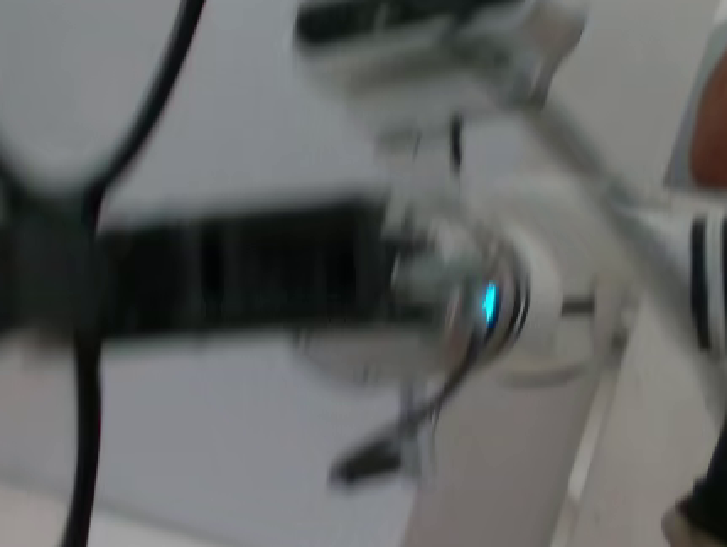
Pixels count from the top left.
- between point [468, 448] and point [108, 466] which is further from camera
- point [468, 448]
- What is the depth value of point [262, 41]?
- 70.0 cm
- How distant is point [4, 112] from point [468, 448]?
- 110.6 cm
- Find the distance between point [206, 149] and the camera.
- 70.7 cm
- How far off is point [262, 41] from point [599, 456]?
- 114.8 cm
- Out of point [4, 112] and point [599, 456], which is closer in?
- point [4, 112]
